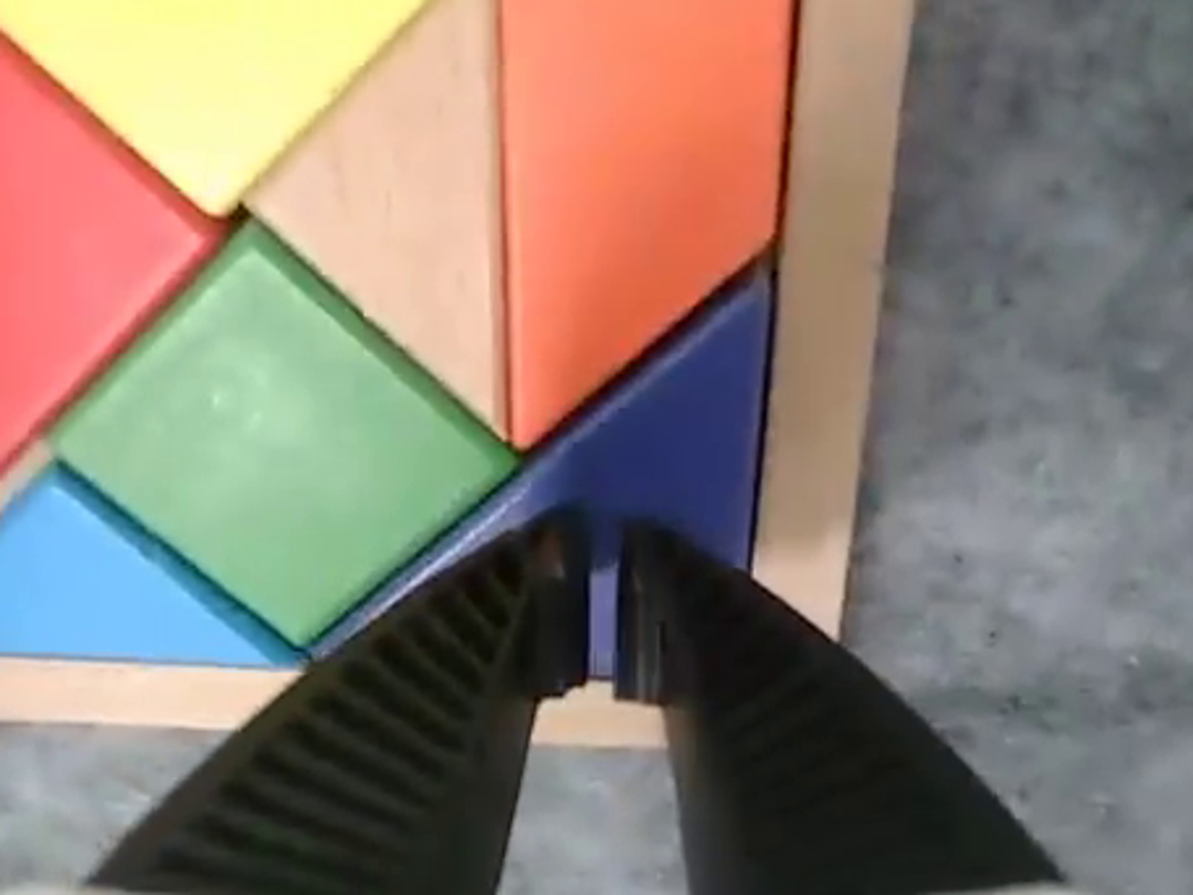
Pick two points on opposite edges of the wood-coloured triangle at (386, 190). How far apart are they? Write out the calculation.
True span ≈ 2.4 cm
Edges: (249, 193), (498, 188)
Span in the image = √((498 - 249)² + (193 - 188)²) = 249 px
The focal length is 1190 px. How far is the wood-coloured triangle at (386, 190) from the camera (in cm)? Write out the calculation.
Distance from the camera = focal length × true span / span in the image = 1190 × 2.4 / 249 = 11.5 cm
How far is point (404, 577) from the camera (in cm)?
12.8
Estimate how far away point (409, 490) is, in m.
0.12
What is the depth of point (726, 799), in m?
0.09
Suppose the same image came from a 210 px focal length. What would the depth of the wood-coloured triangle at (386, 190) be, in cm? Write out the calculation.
Distance from the camera = focal length × true span / span in the image = 210 × 2.4 / 249 = 2.0 cm
